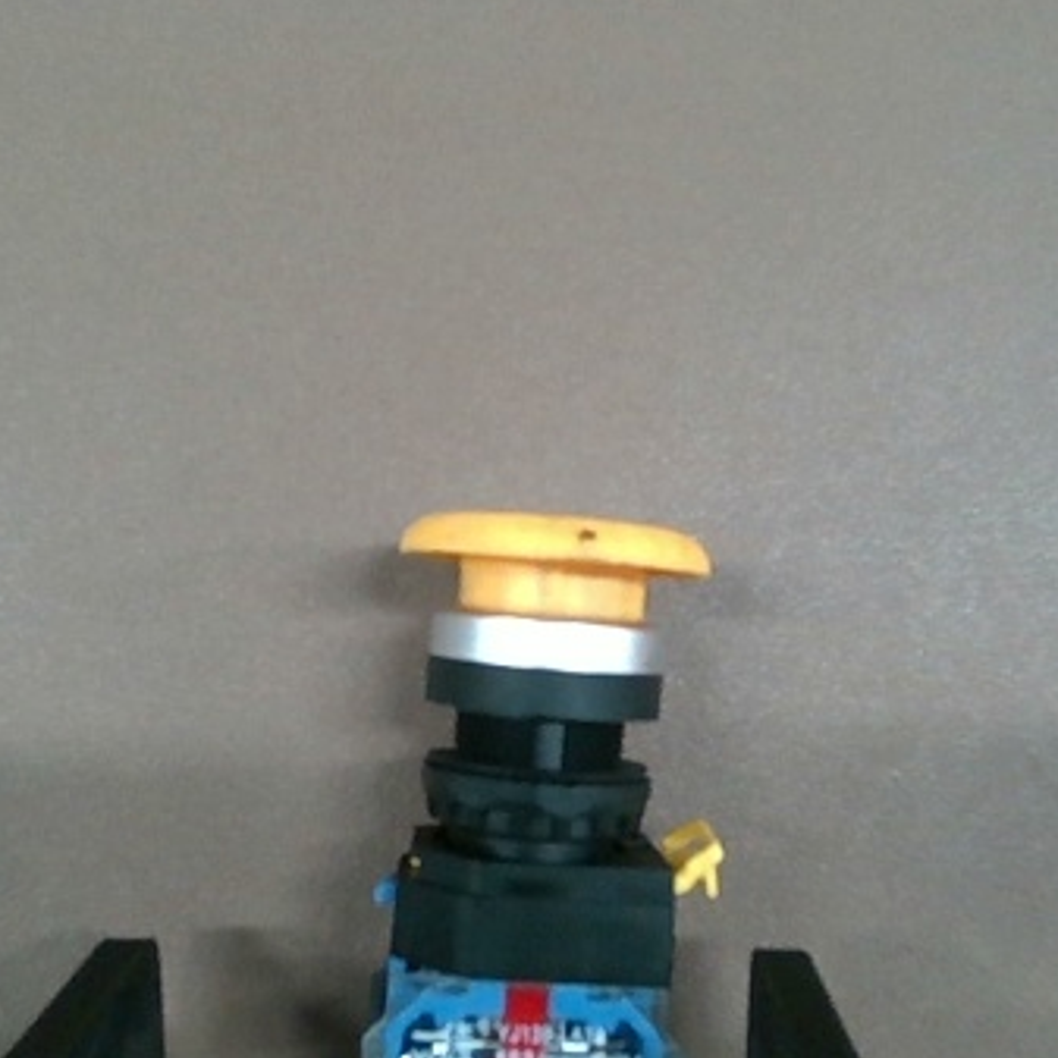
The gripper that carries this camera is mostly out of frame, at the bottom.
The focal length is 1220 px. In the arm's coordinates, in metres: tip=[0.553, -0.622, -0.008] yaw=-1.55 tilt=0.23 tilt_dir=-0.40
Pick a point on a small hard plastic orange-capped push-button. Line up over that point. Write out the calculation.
Small hard plastic orange-capped push-button: at (525, 563)
Where the gripper would land: (454, 1035)
Error right in the picture ~ 0.008 m
Error up in the picture ~ 0.060 m
Picture right, in the arm's axes = (cos(yaw), sin(yaw)) = (cos(-1.55), sin(-1.55)) = (0.021, -1.000)
Picture up, in the arm's axes = (-sin(yaw), cos(yaw)) = (1.000, 0.021)
Move = error right * picture right + error up * picture up = 0.008 * (0.021, -1.000) + 0.060 * (1.000, 0.021) = (0.060, -0.007) m
New position = tip + move = (0.553, -0.622) + (0.060, -0.007) = (0.613, -0.629) m
Length of the move = sqrt(0.060**2 + (-0.007)**2) = 0.060 m
Lined up already (within 0.02 m)? 0.060 >= 0.02, so no
